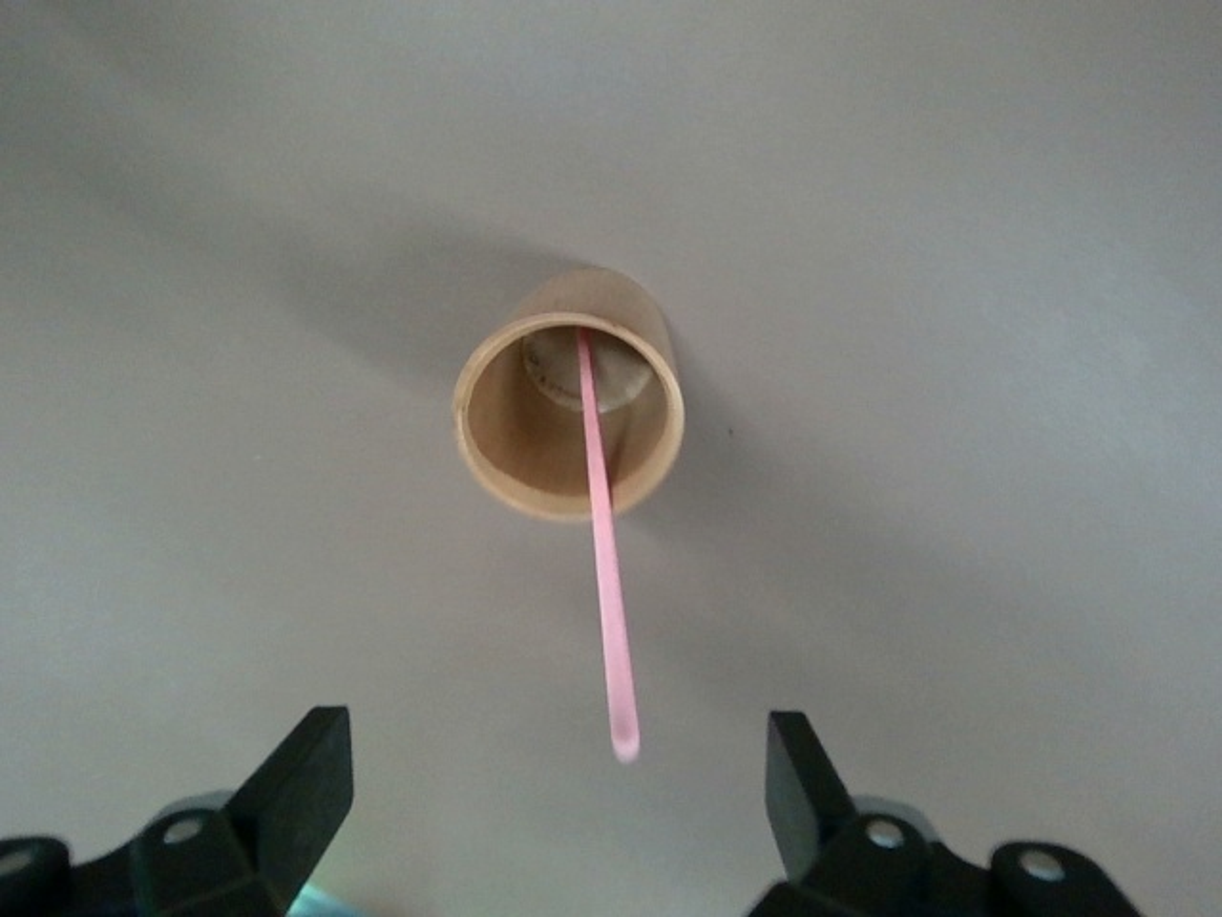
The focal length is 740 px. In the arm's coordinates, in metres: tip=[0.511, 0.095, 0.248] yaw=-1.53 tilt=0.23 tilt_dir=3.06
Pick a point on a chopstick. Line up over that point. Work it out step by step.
Chopstick: at (606, 554)
Going straight down, the gripper lands at: (591, 521)
Error right in the picture: about 0.006 m
Error up in the picture: about -0.007 m
Picture right, in the arm's axes = (cos(yaw), sin(yaw)) = (cos(-1.53), sin(-1.53)) = (0.041, -0.999)
Picture up, in the arm's axes = (-sin(yaw), cos(yaw)) = (0.999, 0.041)
Move = error right * picture right + error up * picture up = 0.006 * (0.041, -0.999) + (-0.007) * (0.999, 0.041) = (-0.007, -0.006) m
New position = tip + move = (0.511, 0.095) + (-0.007, -0.006) = (0.504, 0.089) m
Length of the move = sqrt((-0.007)^2 + (-0.006)^2) = 0.009 m
Lined up already (within 0.02 m)? 0.009 < 0.02, so yes
